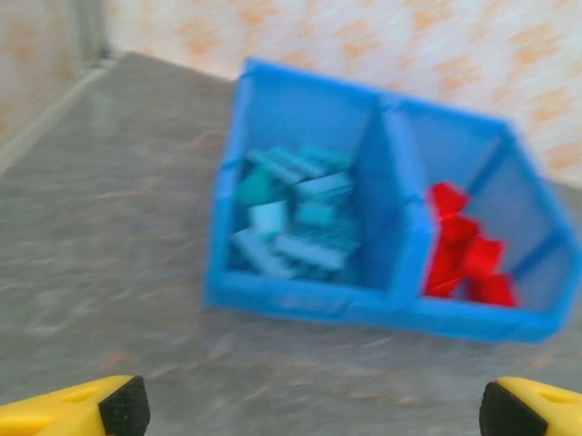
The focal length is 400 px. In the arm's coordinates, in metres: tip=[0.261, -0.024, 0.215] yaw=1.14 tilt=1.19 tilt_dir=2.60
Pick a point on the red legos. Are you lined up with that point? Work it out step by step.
Red legos: at (464, 251)
Where the gripper would land if lowered straight down: below the image
Gap right in the image ≈ 0.206 m
Gap up in the image ≈ 0.236 m
Image right, in the arm's axes = (cos(yaw), sin(yaw)) = (cos(1.14), sin(1.14)) = (0.418, 0.909)
Image up, in the arm's axes = (-sin(yaw), cos(yaw)) = (-0.909, 0.418)
Move = gap right × image right + gap up × image up = 0.206 × (0.418, 0.909) + 0.236 × (-0.909, 0.418) = (-0.128, 0.286) m
Goal = tip + move = (0.261, -0.024) + (-0.128, 0.286) = (0.133, 0.262) m
Distance to move = √((-0.128)² + 0.286²) = 0.313 m
Lined up (within 0.02 m)? 0.313 ≥ 0.02, so no
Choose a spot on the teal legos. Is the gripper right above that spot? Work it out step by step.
Teal legos: at (296, 220)
Where the gripper would land if lowered straight down: below the image
Gap right in the image ≈ 0.029 m
Gap up in the image ≈ 0.242 m
Image right, in the arm's axes = (cos(yaw), sin(yaw)) = (cos(1.14), sin(1.14)) = (0.418, 0.909)
Image up, in the arm's axes = (-sin(yaw), cos(yaw)) = (-0.909, 0.418)
Move = gap right × image right + gap up × image up = 0.029 × (0.418, 0.909) + 0.242 × (-0.909, 0.418) = (-0.208, 0.128) m
Goal = tip + move = (0.261, -0.024) + (-0.208, 0.128) = (0.053, 0.104) m
Distance to move = √((-0.208)² + 0.128²) = 0.244 m
Lined up (within 0.02 m)? 0.244 ≥ 0.02, so no
